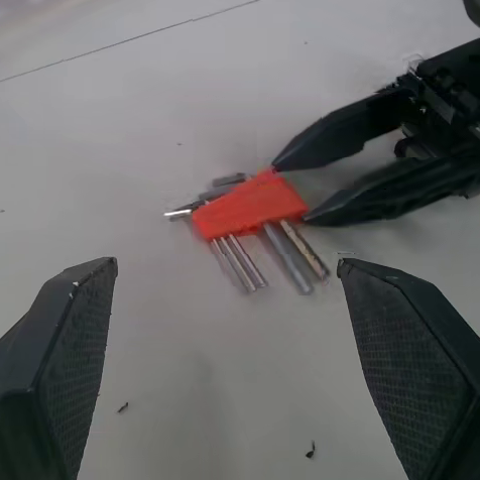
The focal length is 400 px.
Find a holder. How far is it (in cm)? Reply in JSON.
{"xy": [250, 208], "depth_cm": 17.9}
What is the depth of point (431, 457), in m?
0.07
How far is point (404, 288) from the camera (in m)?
0.08
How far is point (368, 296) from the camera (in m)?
0.09
